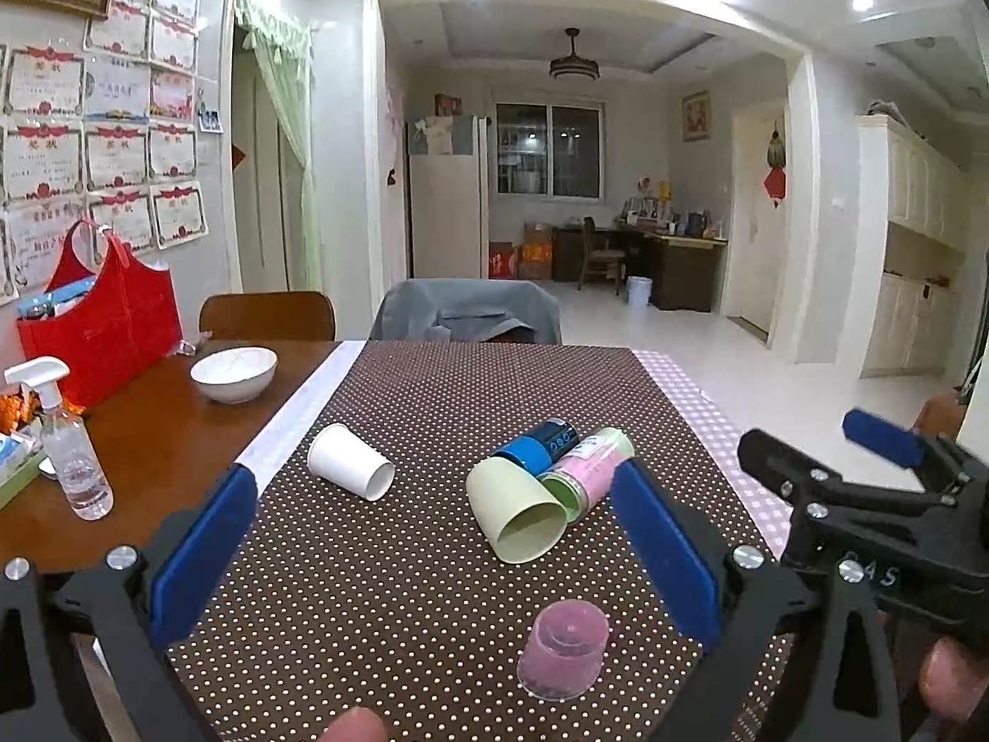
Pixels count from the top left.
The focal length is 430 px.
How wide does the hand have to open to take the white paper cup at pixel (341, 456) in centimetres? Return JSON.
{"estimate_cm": 5.9}
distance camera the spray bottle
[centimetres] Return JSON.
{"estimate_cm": 39.4}
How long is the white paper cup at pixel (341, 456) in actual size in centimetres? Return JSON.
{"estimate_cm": 10.6}
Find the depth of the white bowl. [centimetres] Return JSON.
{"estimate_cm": 68.5}
